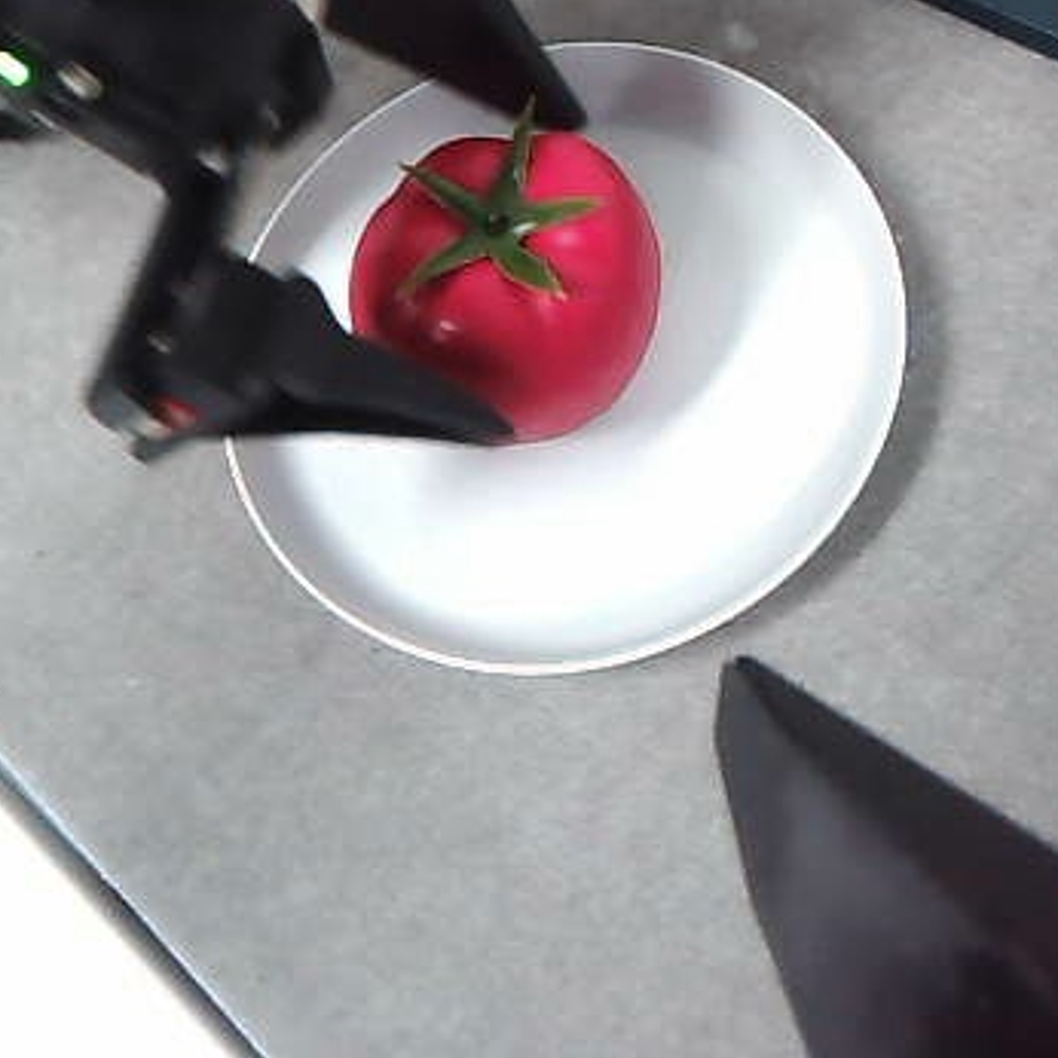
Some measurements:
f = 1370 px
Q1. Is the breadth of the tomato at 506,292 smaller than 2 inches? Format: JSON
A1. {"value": false}

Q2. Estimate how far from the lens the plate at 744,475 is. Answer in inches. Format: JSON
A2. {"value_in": 13.8}

